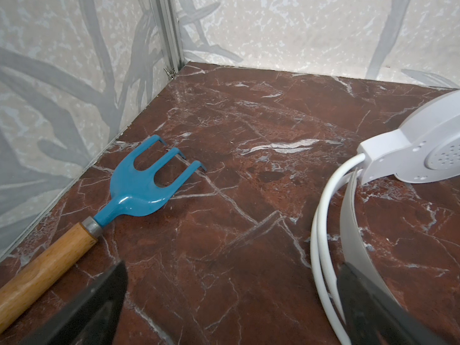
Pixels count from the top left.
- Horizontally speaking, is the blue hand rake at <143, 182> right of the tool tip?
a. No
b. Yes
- a. No
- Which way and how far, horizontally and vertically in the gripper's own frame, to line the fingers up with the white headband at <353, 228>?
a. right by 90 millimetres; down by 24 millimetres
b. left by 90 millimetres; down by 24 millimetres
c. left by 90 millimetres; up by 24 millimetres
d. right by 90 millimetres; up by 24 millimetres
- a. right by 90 millimetres; down by 24 millimetres
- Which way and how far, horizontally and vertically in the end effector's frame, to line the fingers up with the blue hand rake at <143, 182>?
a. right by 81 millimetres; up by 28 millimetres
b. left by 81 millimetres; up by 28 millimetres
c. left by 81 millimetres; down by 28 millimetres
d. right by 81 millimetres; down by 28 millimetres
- c. left by 81 millimetres; down by 28 millimetres
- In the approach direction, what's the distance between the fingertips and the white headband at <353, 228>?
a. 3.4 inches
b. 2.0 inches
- b. 2.0 inches
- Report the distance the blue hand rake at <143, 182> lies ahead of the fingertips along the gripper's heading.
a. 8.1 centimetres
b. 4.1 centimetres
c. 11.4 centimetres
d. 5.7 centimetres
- c. 11.4 centimetres
